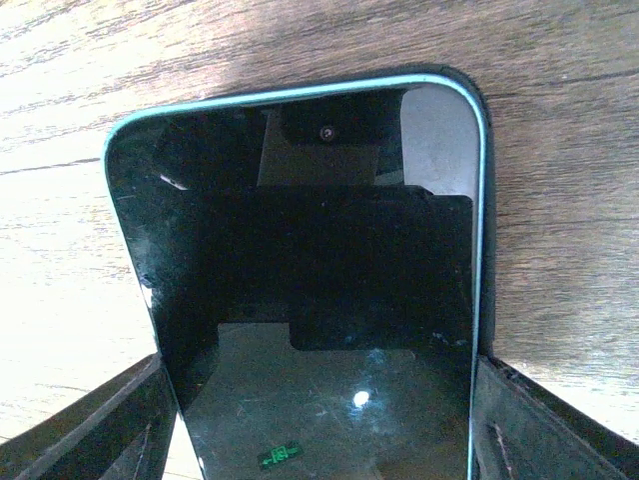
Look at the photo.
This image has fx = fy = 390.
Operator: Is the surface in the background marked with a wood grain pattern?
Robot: Yes, it is
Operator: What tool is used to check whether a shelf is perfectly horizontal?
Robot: A spirit level
Operator: Who is nearer to the camera, the spot @ (490, 180) or the spot at pixel (234, 65)?
Robot: the spot @ (490, 180)
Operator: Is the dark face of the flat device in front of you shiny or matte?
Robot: It is shiny and shows reflections.
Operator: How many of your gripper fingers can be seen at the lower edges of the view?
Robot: Two
